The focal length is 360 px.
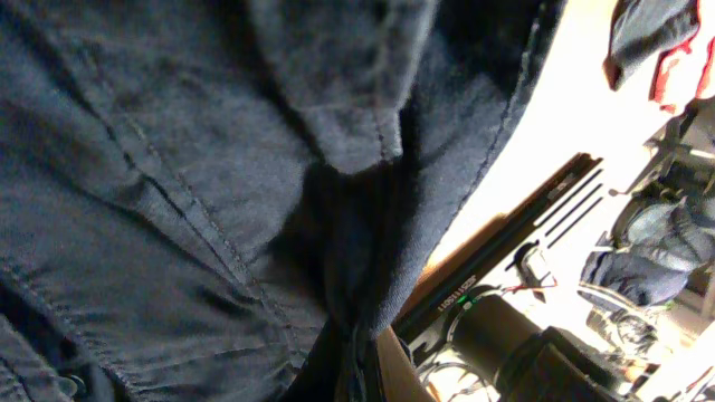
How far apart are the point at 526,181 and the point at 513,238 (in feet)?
0.20

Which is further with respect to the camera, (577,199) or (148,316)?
(577,199)

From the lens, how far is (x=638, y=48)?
345 millimetres

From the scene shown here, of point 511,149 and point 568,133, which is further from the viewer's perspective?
point 568,133

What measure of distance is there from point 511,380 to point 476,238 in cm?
12.3

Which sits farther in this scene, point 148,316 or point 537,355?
point 537,355

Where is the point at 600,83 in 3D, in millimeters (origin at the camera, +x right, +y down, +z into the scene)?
(239, -113, 348)

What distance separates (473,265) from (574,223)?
13.9 cm

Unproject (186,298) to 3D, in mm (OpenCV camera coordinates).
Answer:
(-89, 52, 190)

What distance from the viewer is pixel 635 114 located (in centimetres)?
40.8

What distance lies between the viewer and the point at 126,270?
16.5 centimetres

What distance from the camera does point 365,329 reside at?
8.0 cm

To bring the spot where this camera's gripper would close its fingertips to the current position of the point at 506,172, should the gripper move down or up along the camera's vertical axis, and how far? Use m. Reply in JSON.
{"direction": "up", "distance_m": 0.059}

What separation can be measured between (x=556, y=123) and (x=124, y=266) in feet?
1.16

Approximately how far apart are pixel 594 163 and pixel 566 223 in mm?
70

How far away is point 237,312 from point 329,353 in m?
0.15

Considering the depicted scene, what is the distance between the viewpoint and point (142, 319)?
18.1 cm

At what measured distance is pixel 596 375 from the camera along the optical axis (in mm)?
206

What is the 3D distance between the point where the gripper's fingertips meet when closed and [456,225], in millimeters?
242

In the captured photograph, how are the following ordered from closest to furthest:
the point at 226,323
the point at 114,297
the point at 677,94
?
the point at 114,297
the point at 226,323
the point at 677,94

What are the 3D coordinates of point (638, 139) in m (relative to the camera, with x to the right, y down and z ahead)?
(0.345, -0.074, 0.435)

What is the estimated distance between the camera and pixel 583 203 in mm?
383

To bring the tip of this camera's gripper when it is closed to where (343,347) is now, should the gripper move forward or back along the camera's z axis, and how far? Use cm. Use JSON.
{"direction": "back", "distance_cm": 2.2}

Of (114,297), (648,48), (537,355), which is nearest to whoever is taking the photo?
(114,297)

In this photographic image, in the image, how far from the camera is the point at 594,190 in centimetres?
38.8

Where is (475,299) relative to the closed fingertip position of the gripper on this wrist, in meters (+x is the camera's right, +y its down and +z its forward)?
(0.103, 0.050, 0.212)

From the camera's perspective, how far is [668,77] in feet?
1.27
